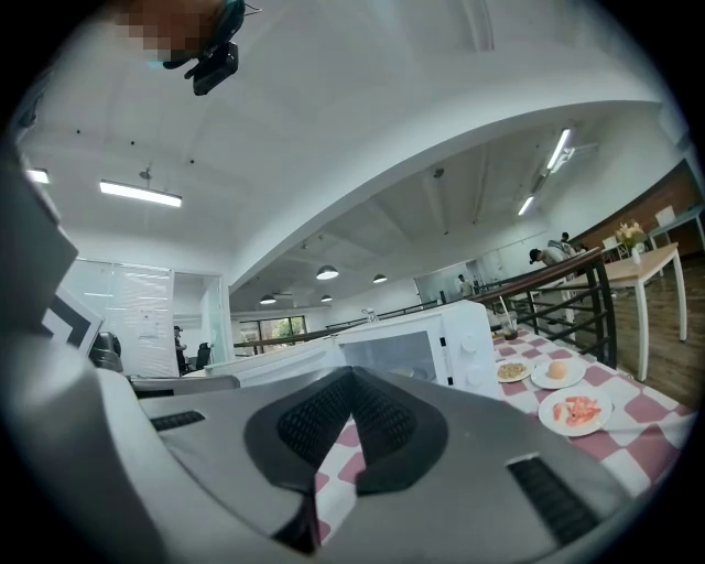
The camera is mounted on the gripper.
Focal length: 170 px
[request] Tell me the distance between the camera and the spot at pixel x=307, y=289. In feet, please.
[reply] 15.6ft
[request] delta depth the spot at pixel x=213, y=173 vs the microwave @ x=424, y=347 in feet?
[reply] 3.9ft
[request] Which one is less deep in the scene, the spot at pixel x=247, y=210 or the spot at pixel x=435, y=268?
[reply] the spot at pixel x=247, y=210
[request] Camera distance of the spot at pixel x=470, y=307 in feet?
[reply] 1.0ft
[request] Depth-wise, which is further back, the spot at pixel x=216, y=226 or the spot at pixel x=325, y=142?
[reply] the spot at pixel x=216, y=226
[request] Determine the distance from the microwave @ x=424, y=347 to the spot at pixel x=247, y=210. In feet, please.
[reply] 10.8ft
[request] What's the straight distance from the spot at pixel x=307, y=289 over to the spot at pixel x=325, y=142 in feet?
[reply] 12.4ft
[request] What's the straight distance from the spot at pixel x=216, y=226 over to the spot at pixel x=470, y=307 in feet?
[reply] 13.4ft
